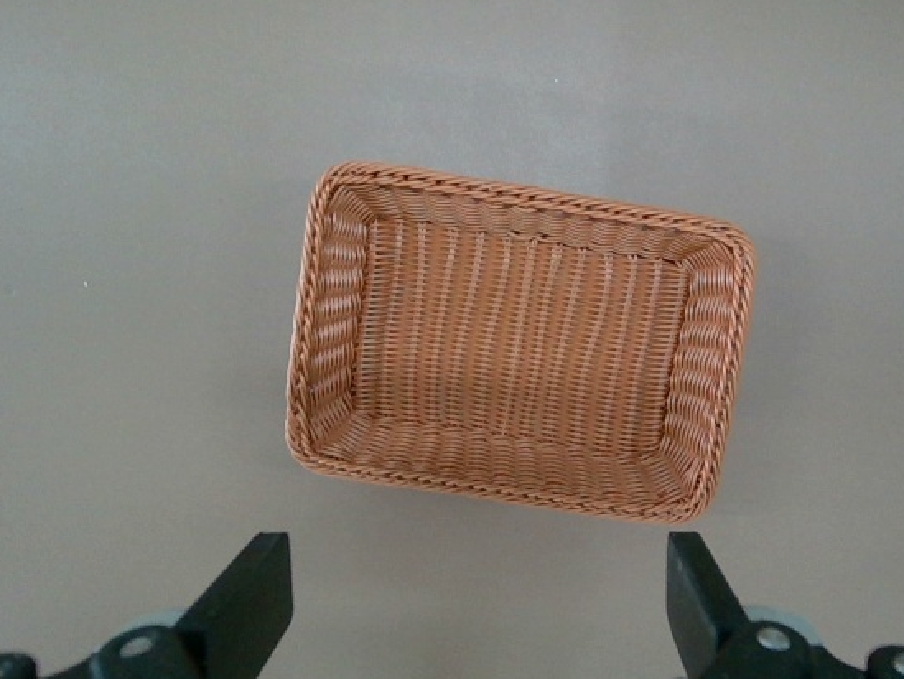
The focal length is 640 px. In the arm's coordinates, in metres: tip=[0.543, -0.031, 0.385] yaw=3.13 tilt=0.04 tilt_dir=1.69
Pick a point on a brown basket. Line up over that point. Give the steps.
Brown basket: at (506, 340)
Where the gripper would land: (506, 318)
Error right in the picture: about -0.001 m
Error up in the picture: about -0.019 m
Picture right, in the arm's axes = (cos(yaw), sin(yaw)) = (cos(3.13), sin(3.13)) = (-1.000, 0.012)
Picture up, in the arm's axes = (-sin(yaw), cos(yaw)) = (-0.012, -1.000)
Move = error right * picture right + error up * picture up = -0.001 * (-1.000, 0.012) + (-0.019) * (-0.012, -1.000) = (0.001, 0.019) m
Goal = tip + move = (0.543, -0.031) + (0.001, 0.019) = (0.544, -0.012) m
Length of the move = sqrt(0.001^2 + 0.019^2) = 0.019 m
Lined up to begin with (within 0.02 m)? 0.019 < 0.02, so yes
